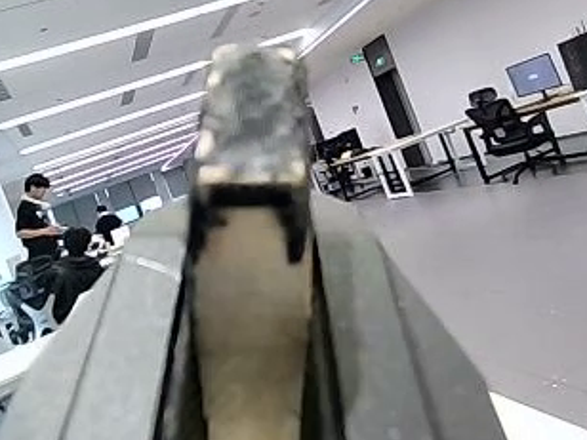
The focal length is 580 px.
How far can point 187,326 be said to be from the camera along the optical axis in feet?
0.229

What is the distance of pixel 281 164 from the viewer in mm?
62

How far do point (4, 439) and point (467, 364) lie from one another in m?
0.047

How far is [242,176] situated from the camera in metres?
0.061

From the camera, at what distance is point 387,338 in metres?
0.066

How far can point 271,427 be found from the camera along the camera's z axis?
81 millimetres

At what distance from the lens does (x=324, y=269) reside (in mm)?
73

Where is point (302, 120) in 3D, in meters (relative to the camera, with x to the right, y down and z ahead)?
(0.001, -0.012, 0.068)

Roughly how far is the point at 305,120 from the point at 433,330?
0.028 meters

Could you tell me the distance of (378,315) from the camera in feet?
0.223

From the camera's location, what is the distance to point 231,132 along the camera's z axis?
0.215ft

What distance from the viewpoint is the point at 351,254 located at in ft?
0.246

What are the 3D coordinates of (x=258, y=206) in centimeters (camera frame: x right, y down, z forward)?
(-0.4, -0.1, 6.2)

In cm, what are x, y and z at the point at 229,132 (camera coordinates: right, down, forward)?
(-0.7, -1.0, 6.5)
